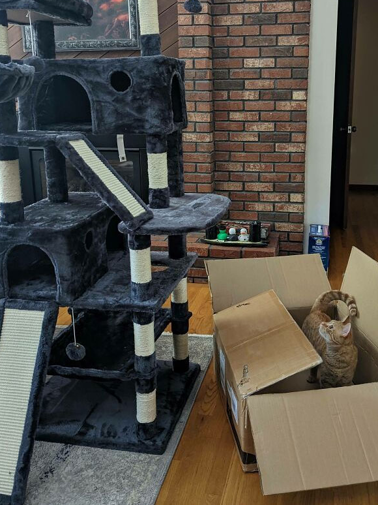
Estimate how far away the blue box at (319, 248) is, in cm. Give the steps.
Opposite edges: (327, 225), (327, 273)
True span ≈ 29.5 cm
Apparent span = 273 − 225 = 48 px
Focal length ≈ 540 px
Depth = focal length × true span / apparent span = 540 × 29.5 / 48 = 331.9 cm
